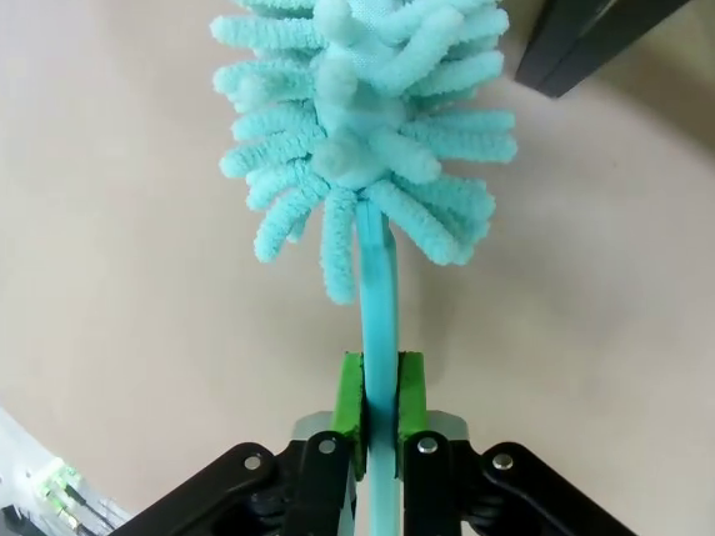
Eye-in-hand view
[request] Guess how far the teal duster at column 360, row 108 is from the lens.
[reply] Depth: 89 mm.
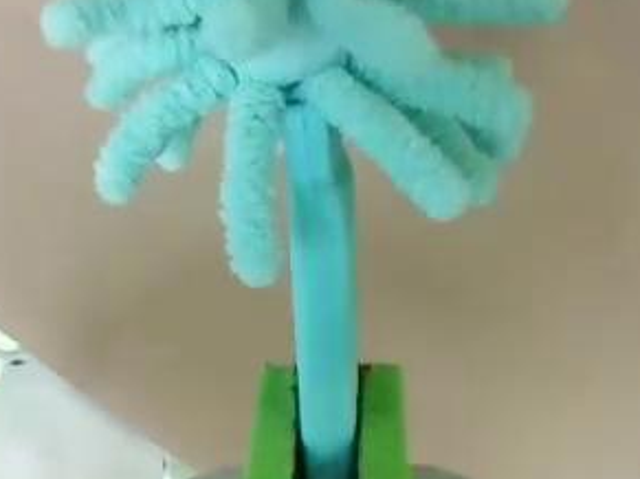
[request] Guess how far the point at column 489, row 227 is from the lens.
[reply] Depth: 283 mm.
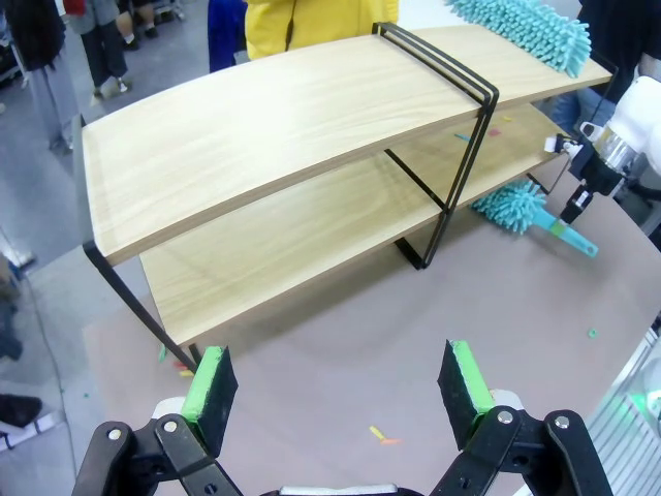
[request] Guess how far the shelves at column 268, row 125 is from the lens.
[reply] Depth: 341 mm.
